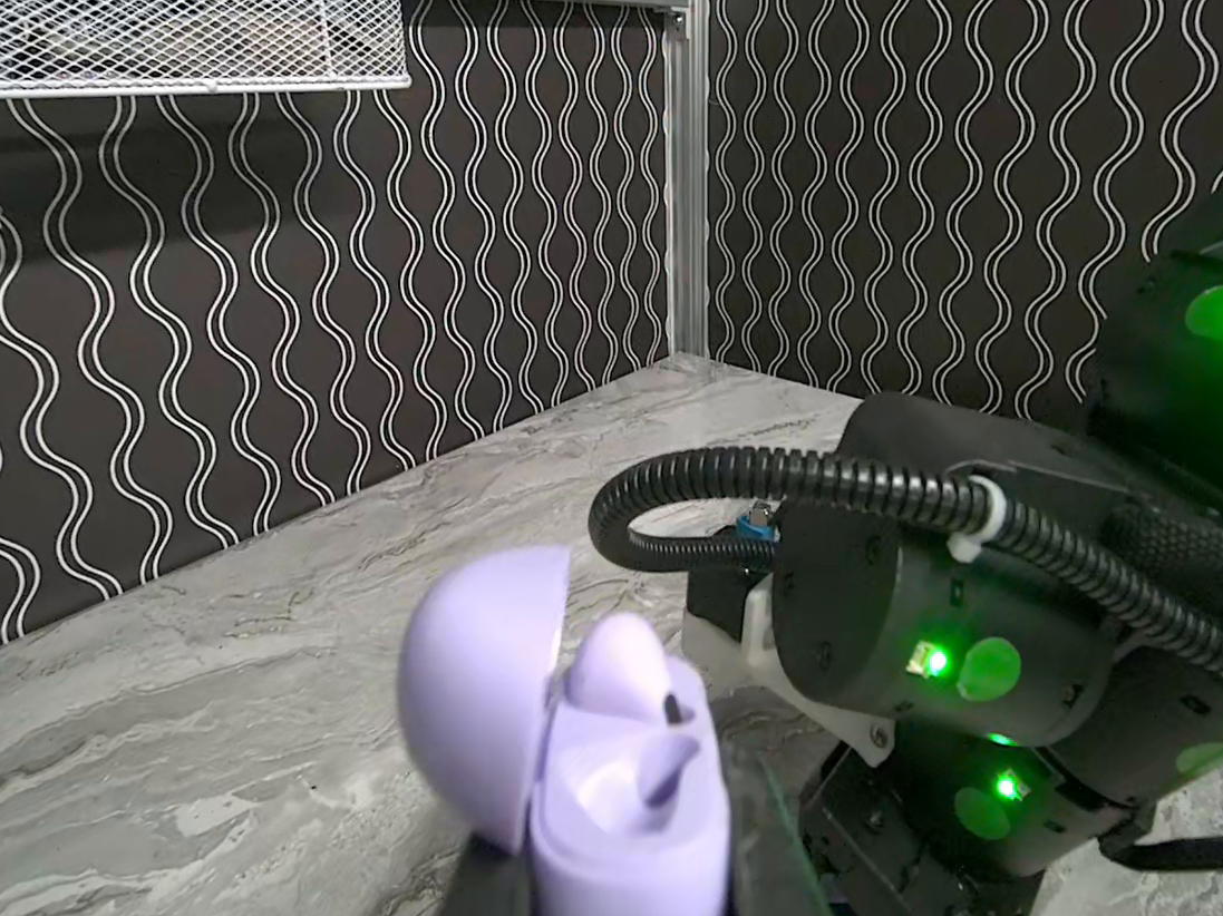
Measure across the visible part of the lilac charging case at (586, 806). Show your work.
Actual span ~ 2.2 cm
Edges: (503, 848), (716, 741)
Apparent span = sqrt((716 - 503)**2 + (848 - 741)**2) = 238 px
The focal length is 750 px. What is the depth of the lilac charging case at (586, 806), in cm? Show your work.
Distance = focal length * actual span / apparent span = 750 * 2.2 / 238 = 6.9 cm
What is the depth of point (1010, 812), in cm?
20.9
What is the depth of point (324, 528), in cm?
58.6
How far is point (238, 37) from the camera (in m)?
0.420
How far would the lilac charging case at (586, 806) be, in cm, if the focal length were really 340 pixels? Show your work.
Distance = focal length * actual span / apparent span = 340 * 2.2 / 238 = 3.1 cm
